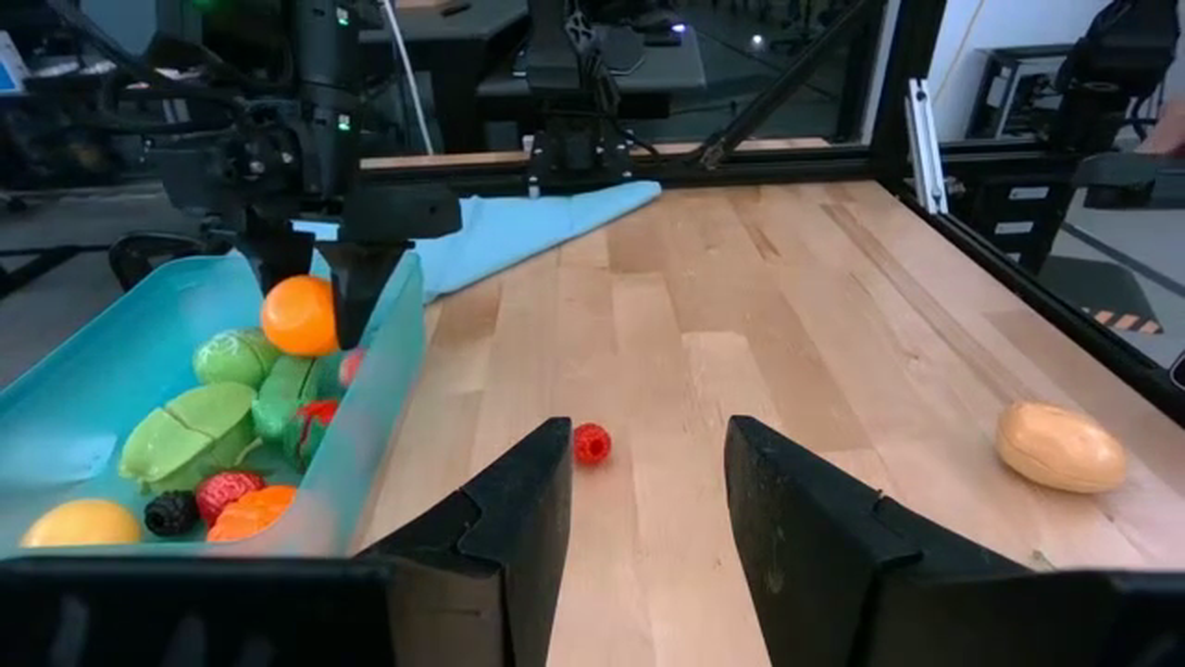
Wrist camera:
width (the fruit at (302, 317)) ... 4.2 cm
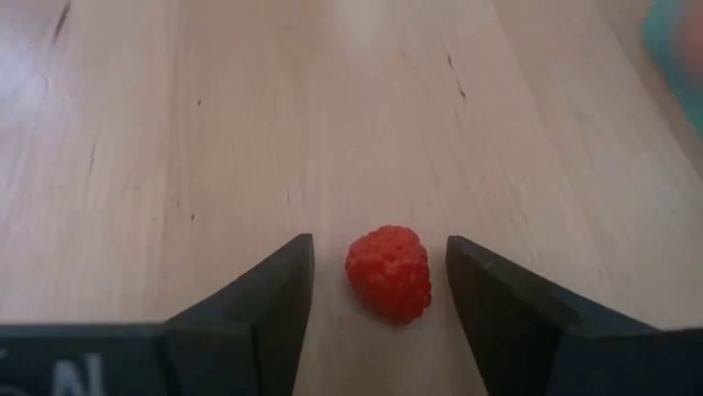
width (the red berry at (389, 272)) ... 2.3 cm
